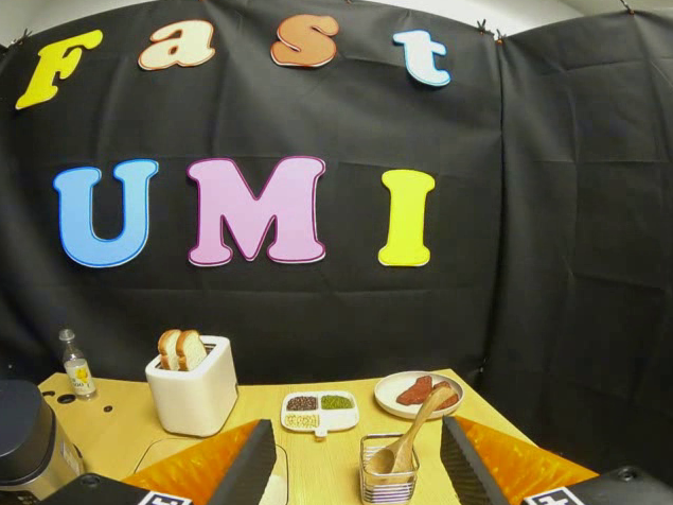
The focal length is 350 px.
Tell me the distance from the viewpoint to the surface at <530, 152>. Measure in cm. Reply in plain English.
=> The surface at <530, 152> lies at roughly 105.6 cm from the camera.
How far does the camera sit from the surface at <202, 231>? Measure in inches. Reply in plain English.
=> The surface at <202, 231> sits 32.3 in from the camera.
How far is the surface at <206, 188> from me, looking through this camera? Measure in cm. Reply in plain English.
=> The surface at <206, 188> has a depth from the camera of 81.6 cm.
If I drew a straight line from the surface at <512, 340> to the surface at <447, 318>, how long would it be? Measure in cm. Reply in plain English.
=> A string stretched from the surface at <512, 340> to the surface at <447, 318> would measure 25.7 cm.
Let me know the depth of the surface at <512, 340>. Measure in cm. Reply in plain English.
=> The z-distance from the camera to the surface at <512, 340> is 101.7 cm.
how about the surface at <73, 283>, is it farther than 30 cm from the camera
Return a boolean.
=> true
